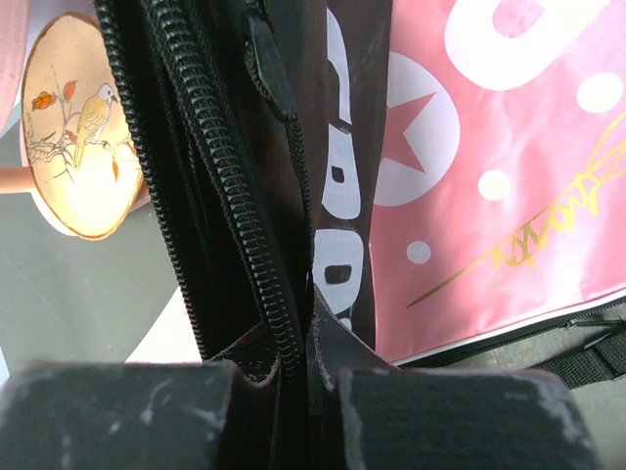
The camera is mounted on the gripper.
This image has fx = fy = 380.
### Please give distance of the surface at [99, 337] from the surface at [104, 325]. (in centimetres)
Approximately 2.4 centimetres

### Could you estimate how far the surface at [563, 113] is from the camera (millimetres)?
Approximately 202 millimetres

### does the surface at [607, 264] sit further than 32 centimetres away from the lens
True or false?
False

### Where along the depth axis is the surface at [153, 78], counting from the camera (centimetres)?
Approximately 7.7 centimetres

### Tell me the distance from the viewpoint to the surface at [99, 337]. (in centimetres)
Approximately 49.7 centimetres

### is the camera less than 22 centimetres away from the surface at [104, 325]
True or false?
False

